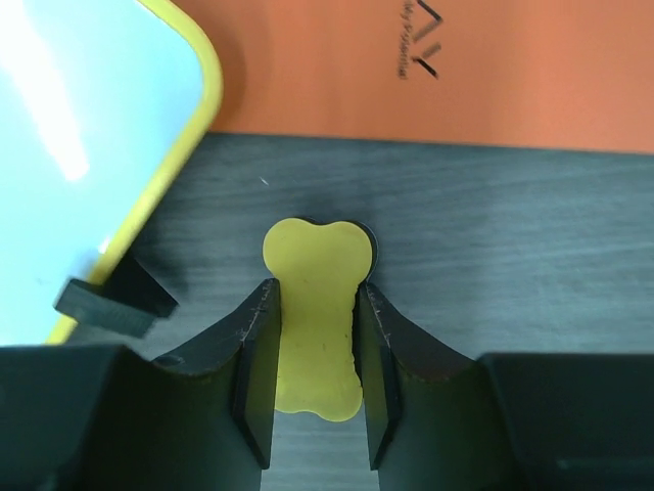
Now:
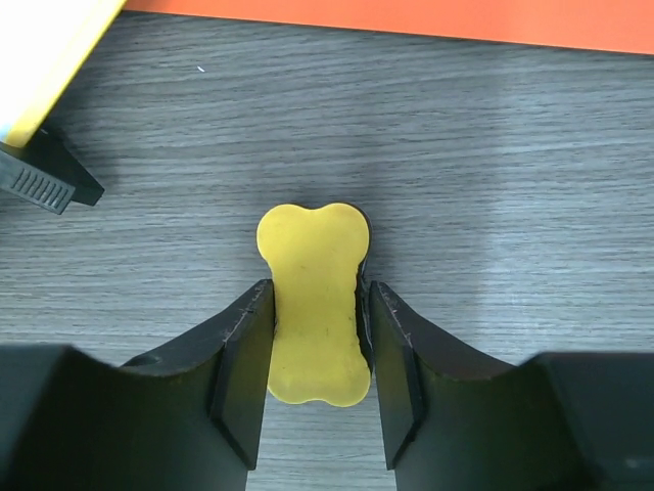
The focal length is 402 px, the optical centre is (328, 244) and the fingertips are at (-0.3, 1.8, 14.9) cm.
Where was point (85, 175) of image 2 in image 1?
[158, 290]
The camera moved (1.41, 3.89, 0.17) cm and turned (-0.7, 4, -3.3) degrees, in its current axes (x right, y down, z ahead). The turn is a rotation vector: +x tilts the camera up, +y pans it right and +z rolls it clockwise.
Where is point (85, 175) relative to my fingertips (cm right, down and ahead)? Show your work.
In image 1: (158, 290)
Lens distortion: small
Corrected for the turn = (158, 290) rotated by (0.7, -4, 3.3) degrees = (122, 275)
Parallax in y = 275 − 175 = 100 px
Pixels from centre = 275 − 244 = 31 px
Depth = (focal length × move down − pixels from centre × move ahead) / parallax = (402 × 3.89 − 31 × 0.17) / 100 = (1563.78 − 5.27) / 100 = 1558.51 / 100 = 15.6 cm
Right of the camera = (x − centre x) × depth / focal length = (85 − 328) × 15.6 / 402 = -9.4 cm
Down from the camera = (y − centre y) × depth / focal length = (175 − 244) × 15.6 / 402 = -2.7 cm
From the fingertips = (right, down, depth) − fingertips = (-9.4, -2.7, 15.6) − (-0.3, 1.8, 14.9) = (-9.1, -4.5, 0.7) cm
Is that point where the fingertips would close? no
